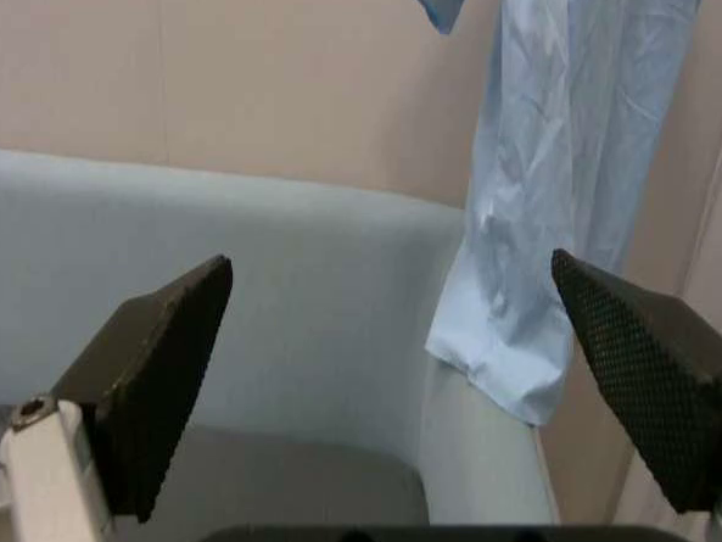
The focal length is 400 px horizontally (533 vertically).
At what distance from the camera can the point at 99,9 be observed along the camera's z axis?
732 millimetres

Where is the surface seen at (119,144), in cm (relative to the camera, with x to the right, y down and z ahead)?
(-49.1, -19.4, 79.5)

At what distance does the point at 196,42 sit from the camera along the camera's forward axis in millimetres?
754

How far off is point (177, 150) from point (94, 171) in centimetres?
15.3

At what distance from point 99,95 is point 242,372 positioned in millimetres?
497

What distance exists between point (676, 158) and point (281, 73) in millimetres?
747

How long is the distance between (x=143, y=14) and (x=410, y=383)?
0.731 meters

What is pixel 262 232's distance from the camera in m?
0.730

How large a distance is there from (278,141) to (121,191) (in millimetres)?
306

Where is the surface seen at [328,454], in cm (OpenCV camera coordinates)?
(-6.5, 27.2, 78.0)

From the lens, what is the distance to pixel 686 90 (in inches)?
27.20

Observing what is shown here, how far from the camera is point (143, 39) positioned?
0.746m

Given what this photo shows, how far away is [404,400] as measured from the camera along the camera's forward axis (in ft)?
2.523

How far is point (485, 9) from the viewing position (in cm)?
70.7

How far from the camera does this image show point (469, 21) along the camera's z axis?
2.333ft

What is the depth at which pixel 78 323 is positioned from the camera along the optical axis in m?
0.788

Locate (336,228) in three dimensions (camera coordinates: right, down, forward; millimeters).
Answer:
(-44, -59, 727)

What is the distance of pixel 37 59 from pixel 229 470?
2.303ft
